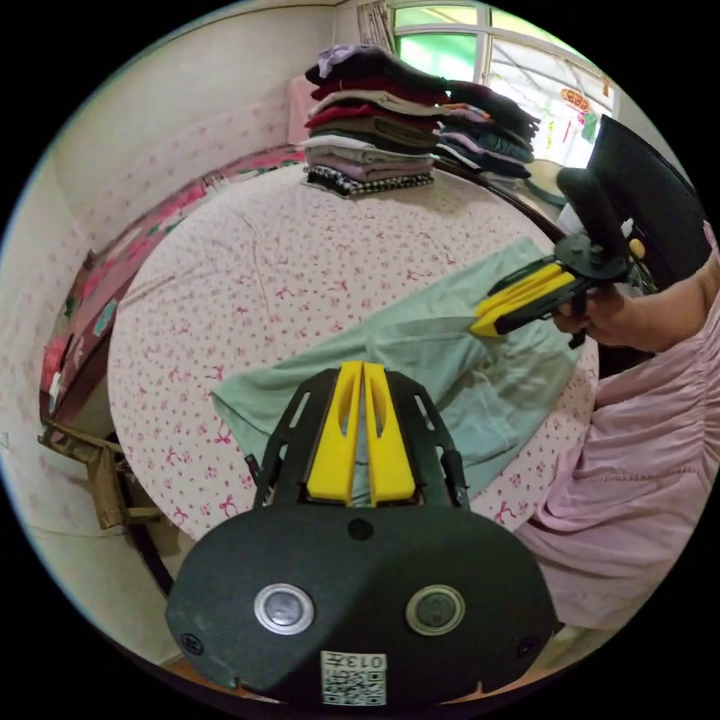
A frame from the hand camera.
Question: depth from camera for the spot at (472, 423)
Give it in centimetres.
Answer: Approximately 20.1 centimetres.

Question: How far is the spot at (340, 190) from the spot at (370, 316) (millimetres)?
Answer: Close to 396 millimetres.

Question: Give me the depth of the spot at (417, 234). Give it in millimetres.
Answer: About 347 millimetres from the camera.

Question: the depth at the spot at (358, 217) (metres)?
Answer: Estimated at 0.371 metres.

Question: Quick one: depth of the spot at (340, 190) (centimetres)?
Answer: The spot at (340, 190) sits about 40.2 centimetres away.

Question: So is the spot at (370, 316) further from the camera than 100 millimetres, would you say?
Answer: Yes.

